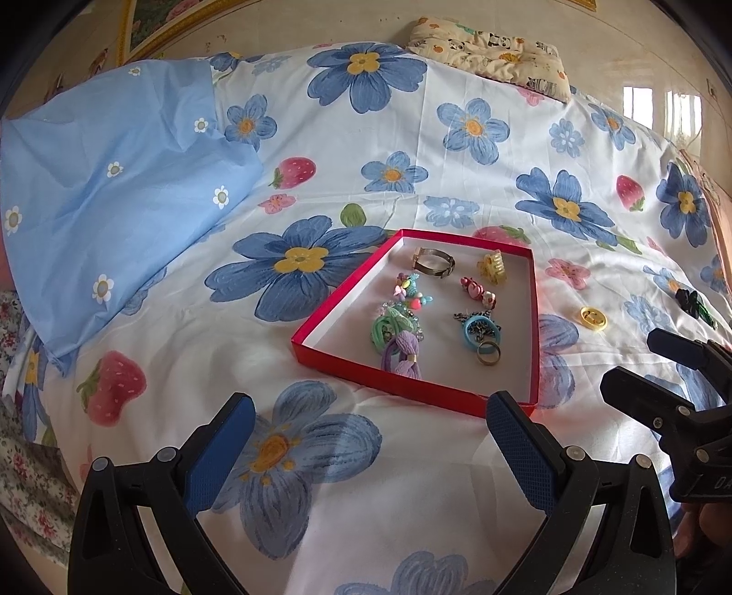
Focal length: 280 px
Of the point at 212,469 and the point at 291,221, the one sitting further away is the point at 291,221.
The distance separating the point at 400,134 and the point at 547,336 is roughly 0.529 m.
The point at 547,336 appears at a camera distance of 0.259 m.
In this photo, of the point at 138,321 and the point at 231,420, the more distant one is the point at 138,321.
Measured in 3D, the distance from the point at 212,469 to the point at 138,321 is 0.376 m.
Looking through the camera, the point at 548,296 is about 0.318 m away.
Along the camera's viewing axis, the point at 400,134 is 0.547 m out.
